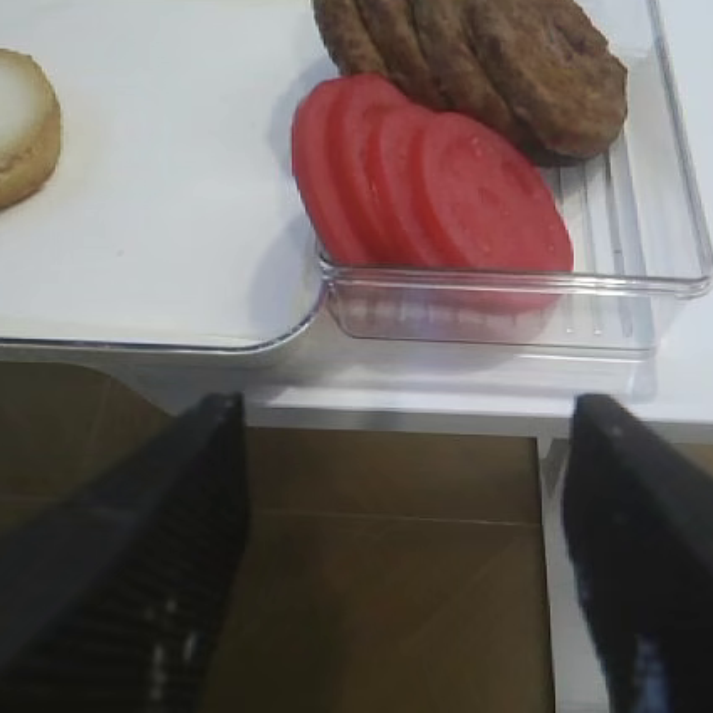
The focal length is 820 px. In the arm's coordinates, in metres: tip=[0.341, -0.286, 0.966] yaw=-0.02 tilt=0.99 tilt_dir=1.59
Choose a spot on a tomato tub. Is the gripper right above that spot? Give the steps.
Tomato tub: at (658, 160)
Spot straight below the gripper: (430, 658)
Gap right in the picture ≈ 0.103 m
Gap up in the picture ≈ 0.206 m
Picture right, in the arm's axes = (cos(yaw), sin(yaw)) = (cos(-0.02), sin(-0.02)) = (1.000, -0.020)
Picture up, in the arm's axes = (-sin(yaw), cos(yaw)) = (0.020, 1.000)
Move = gap right * picture right + gap up * picture up = 0.103 * (1.000, -0.020) + 0.206 * (0.020, 1.000) = (0.107, 0.204) m
Goal = tip + move = (0.341, -0.286) + (0.107, 0.204) = (0.448, -0.082) m
Length of the move = sqrt(0.107^2 + 0.204^2) = 0.230 m
Lined up (within 0.02 m)? 0.230 >= 0.02, so no
